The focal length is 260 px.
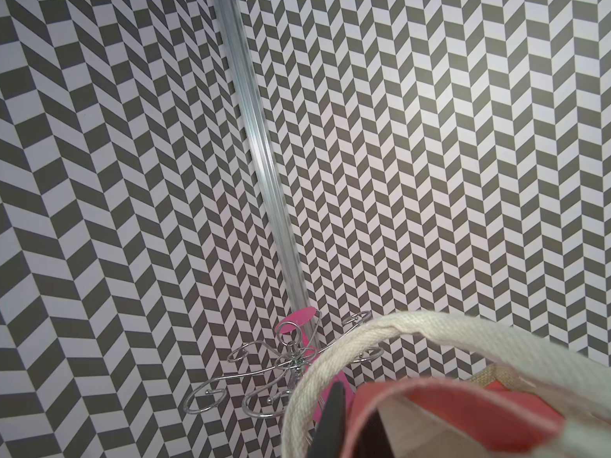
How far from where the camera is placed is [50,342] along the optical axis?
0.834ft

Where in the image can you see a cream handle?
[344,353]

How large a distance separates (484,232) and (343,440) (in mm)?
425

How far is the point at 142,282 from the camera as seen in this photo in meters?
0.326

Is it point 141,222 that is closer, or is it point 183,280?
point 141,222

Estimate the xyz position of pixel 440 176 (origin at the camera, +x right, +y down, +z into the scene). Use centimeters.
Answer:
(21.7, -7.8, 40.1)

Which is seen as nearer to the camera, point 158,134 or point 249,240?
point 158,134

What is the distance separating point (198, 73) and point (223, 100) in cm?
4.9

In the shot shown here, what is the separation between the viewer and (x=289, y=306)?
55.8 centimetres

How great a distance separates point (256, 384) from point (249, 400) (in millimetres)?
25

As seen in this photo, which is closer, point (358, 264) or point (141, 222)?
point (141, 222)

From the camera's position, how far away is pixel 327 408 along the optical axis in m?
0.073

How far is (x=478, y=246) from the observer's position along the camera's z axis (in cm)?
39.1

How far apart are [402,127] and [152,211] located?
37.5cm

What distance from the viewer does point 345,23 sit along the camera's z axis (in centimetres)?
42.3

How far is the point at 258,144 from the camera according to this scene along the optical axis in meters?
0.509

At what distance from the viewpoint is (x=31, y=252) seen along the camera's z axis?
0.256 m

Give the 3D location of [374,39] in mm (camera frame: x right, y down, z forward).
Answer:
(108, -272, 409)
